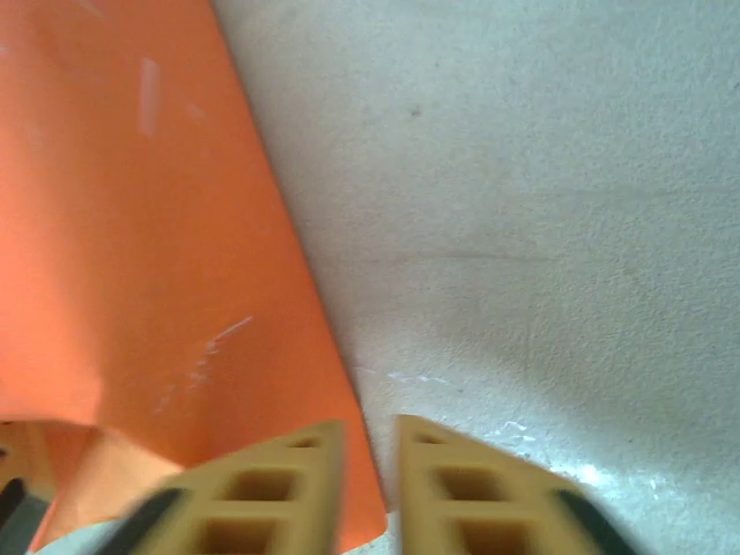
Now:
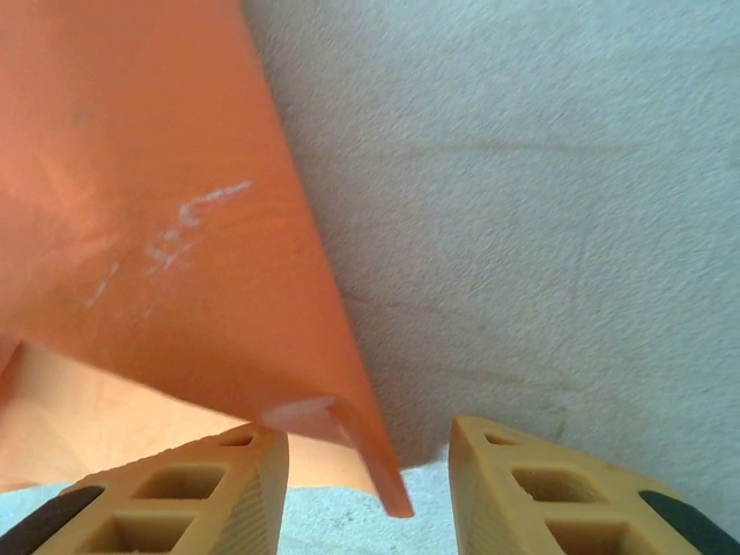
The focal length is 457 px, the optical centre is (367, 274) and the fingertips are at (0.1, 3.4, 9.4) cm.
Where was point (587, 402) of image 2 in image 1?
[545, 450]
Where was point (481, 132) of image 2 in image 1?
[448, 244]
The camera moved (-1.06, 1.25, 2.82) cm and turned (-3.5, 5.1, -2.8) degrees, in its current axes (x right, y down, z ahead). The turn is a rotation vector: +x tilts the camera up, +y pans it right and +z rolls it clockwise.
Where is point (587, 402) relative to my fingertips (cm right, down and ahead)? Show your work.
In image 1: (545, 450)
Lens distortion: small
Without the rotation = (545, 450) rotated by (3.5, -5.1, 2.8) degrees = (489, 421)
Parallax in x = 489 − 587 = -98 px
Pixels from centre = 489 − 367 = 122 px
Depth = (focal length × move right − pixels from centre × move ahead) ÷ parallax = (457 × (-1.06) − 122 × 2.82) ÷ (-98) = (-484.42 − 344.04) ÷ (-98) = -828.46 ÷ (-98) = 8.5 cm
Right of the camera = (x − centre x) × depth ÷ focal length = (587 − 367) × 8.5 ÷ 457 = 4.1 cm
Down from the camera = (y − centre y) × depth ÷ focal length = (402 − 274) × 8.5 ÷ 457 = 2.4 cm
Offset = (right, down, depth) − fingertips = (4.1, 2.4, 8.5) − (0.1, 3.4, 9.4) = (4.0, -1.0, -0.9) cm
Between the fingers? maybe
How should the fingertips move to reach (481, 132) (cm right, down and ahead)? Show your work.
In image 1: (448, 244)
Lens distortion: small
Without the rotation = (448, 244) rotated by (3.5, -5.1, 2.8) degrees = (409, 219)
Parallax in y = 219 − 132 = 87 px
Pixels from centre = 219 − 274 = -55 px
Depth = (focal length × move down − pixels from centre × move ahead) ÷ parallax = (457 × 1.25 − (-55) × 2.82) ÷ 87 = (571.25 − (-155.1)) ÷ 87 = 726.35 ÷ 87 = 8.3 cm
Right of the camera = (x − centre x) × depth ÷ focal length = (481 − 367) × 8.3 ÷ 457 = 2.1 cm
Down from the camera = (y − centre y) × depth ÷ focal length = (132 − 274) × 8.3 ÷ 457 = -2.6 cm
Offset = (right, down, depth) − fingertips = (2.1, -2.6, 8.3) − (0.1, 3.4, 9.4) = (2.0, -6.0, -1.1) cm
Between the fingers? no
